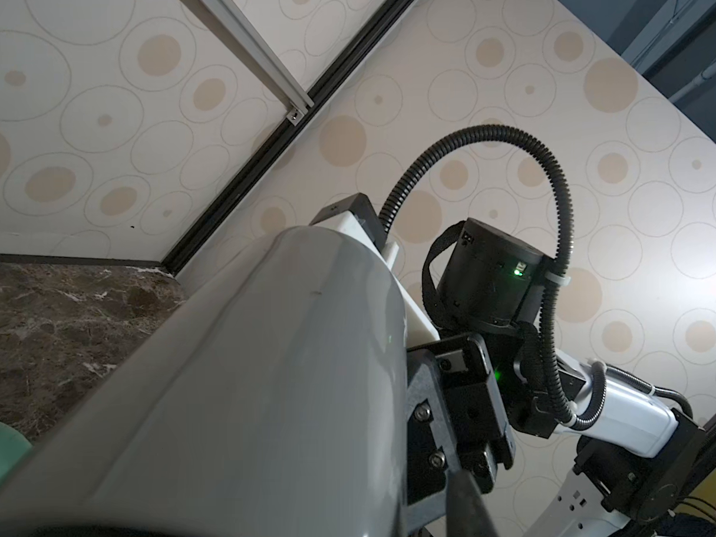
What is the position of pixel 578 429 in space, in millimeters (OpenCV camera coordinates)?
(189, 129, 317)

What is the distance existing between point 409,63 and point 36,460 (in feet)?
2.934

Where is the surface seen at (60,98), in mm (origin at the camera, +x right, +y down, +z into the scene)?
(-352, -191, 524)

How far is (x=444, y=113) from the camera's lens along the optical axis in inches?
32.01

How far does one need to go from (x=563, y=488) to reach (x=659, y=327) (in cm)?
46.4

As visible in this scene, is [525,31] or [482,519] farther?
[525,31]

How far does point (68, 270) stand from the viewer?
64.8 centimetres

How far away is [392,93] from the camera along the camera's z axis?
2.755 feet

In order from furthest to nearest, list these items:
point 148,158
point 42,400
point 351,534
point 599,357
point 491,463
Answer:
point 599,357 → point 148,158 → point 42,400 → point 491,463 → point 351,534

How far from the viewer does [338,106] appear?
2.842 ft

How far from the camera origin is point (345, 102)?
86.3cm

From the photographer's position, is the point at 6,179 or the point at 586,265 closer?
the point at 6,179

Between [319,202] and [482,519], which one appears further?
[319,202]

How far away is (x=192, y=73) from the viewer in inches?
24.65

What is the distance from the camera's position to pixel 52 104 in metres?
0.524

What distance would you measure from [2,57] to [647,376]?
3.444ft

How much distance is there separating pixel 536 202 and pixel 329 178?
0.438 m

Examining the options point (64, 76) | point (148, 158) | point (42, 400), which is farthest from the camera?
point (148, 158)

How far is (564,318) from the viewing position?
2.479ft

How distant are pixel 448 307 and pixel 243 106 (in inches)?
24.92

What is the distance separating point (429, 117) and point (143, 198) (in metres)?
0.559

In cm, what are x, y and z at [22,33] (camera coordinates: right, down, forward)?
(-33.8, -22.6, 45.1)

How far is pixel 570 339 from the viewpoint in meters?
0.753
